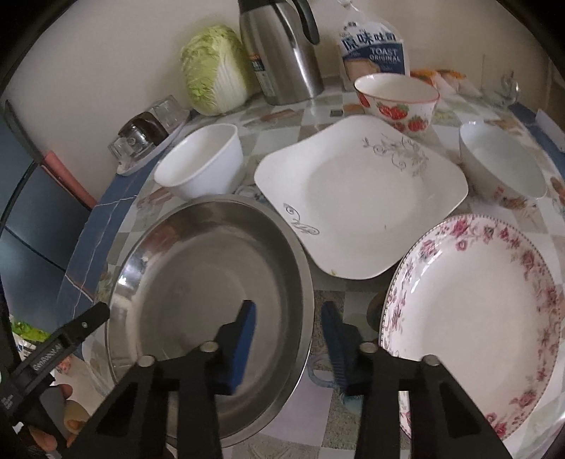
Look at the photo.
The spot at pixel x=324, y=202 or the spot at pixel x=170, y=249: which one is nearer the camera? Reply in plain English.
The spot at pixel x=324, y=202 is in front.
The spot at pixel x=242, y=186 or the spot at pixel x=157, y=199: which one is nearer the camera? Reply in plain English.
The spot at pixel x=242, y=186 is in front.
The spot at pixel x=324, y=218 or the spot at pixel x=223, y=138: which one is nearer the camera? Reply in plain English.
The spot at pixel x=324, y=218 is in front.
